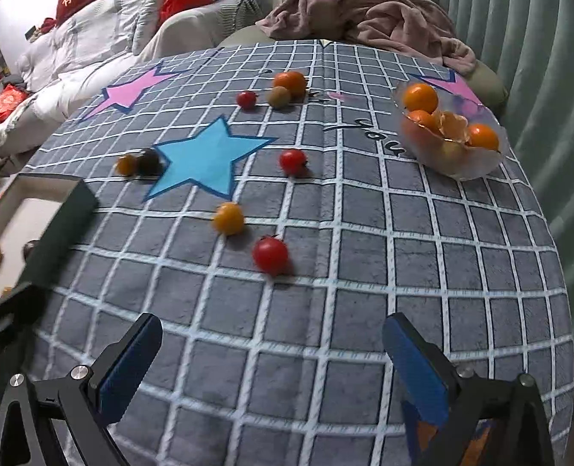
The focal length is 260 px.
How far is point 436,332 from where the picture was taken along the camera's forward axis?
0.446 ft

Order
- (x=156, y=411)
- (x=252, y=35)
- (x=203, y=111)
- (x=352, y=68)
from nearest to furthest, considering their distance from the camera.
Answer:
(x=156, y=411) < (x=203, y=111) < (x=352, y=68) < (x=252, y=35)

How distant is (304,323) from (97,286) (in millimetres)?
154

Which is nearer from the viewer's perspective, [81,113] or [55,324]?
[55,324]

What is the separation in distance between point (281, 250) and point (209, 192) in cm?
8.9

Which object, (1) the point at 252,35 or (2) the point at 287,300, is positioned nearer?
(2) the point at 287,300

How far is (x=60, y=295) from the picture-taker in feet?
0.500

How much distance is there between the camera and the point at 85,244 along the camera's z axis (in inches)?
7.14

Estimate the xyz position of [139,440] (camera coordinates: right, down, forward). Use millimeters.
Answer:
(-86, 124, 101)

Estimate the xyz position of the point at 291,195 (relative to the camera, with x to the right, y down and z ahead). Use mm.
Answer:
(4, -29, 200)

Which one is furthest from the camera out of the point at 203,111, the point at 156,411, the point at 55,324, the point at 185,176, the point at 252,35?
the point at 252,35

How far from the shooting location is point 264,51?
1.359 feet

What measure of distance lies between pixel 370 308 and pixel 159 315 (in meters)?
0.133

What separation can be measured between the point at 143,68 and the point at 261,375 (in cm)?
64.5

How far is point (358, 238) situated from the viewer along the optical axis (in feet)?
0.575

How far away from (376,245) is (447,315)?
69 mm

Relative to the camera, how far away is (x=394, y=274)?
16.0 cm

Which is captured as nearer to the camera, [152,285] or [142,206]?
[152,285]

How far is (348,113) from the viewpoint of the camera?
265mm

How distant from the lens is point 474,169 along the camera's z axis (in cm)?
17.6

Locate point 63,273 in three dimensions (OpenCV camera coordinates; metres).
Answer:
(-0.192, 0.034, 0.164)

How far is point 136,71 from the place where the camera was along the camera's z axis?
1.464 feet

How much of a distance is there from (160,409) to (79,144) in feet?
1.250
